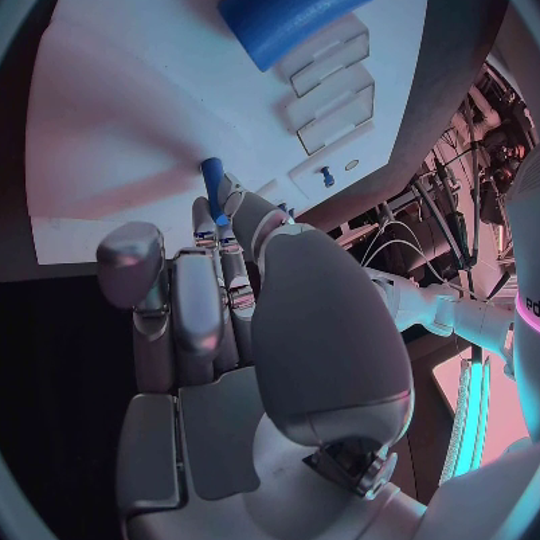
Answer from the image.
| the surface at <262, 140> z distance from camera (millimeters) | 139 |
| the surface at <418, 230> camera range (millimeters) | 1170 |
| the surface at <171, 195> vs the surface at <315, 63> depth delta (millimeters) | 66 |
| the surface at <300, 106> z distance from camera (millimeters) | 108 |
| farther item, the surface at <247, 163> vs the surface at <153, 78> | surface at <247, 163> |
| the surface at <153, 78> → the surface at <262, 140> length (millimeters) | 97 |
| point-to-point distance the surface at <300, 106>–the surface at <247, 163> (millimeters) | 68 |
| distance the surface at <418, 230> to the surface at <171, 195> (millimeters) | 1681 |
